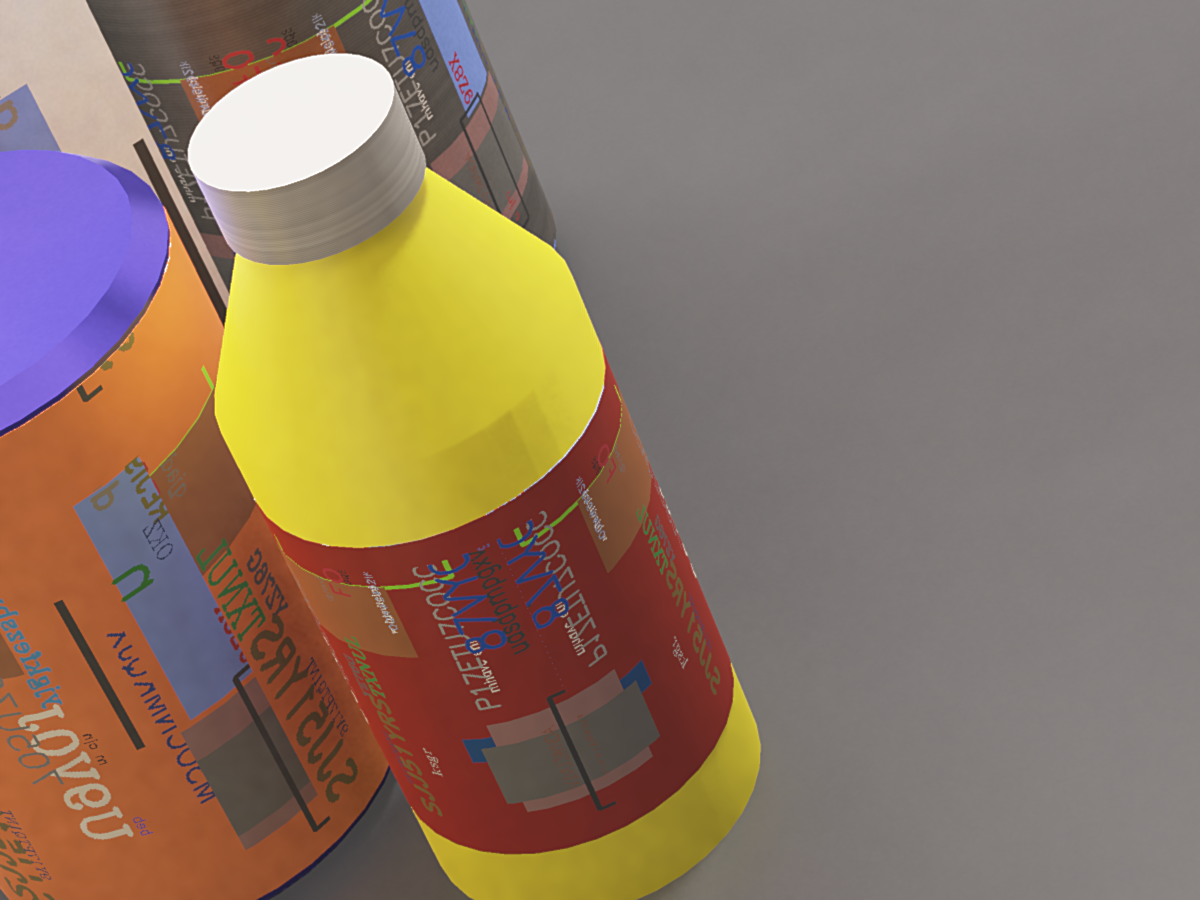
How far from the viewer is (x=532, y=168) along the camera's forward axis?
0.68 metres

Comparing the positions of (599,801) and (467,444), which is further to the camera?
(599,801)

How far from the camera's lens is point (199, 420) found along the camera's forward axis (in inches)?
21.09

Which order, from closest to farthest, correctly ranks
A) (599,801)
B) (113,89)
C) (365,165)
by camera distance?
(365,165), (599,801), (113,89)

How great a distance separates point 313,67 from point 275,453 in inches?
2.12

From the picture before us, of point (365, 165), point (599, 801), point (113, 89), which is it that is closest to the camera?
point (365, 165)

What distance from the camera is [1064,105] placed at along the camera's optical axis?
672 millimetres

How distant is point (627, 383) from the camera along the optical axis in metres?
0.65

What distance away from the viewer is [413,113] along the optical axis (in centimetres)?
63.4

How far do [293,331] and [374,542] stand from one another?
0.03m

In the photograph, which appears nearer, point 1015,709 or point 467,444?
point 467,444

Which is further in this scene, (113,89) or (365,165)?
(113,89)

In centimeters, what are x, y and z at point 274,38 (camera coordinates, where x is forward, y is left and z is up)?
(61.4, 5.5, 7.0)

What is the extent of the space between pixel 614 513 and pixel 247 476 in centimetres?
5.3

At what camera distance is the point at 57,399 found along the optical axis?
1.683ft

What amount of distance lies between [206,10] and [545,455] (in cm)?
14.0

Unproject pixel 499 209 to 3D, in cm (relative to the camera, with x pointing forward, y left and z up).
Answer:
(65.7, 1.8, 4.4)

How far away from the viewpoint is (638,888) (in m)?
0.55

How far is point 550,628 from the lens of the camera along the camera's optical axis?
0.52 m

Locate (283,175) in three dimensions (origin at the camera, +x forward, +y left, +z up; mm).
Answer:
(483, 42, 37)

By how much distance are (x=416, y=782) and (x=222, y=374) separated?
0.243 ft

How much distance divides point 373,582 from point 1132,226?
18.8cm

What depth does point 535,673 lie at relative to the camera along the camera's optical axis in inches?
20.59
